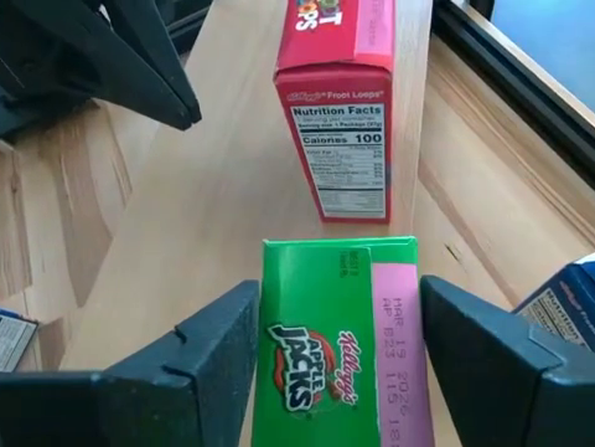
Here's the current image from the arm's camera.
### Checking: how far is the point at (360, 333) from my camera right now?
Approx. 9.5 cm

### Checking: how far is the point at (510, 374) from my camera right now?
Approx. 6.5 cm

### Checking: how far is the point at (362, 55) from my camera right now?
Approx. 13.8 cm

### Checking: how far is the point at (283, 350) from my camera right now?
Approx. 9.5 cm

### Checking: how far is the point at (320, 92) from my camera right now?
Approx. 14.8 cm

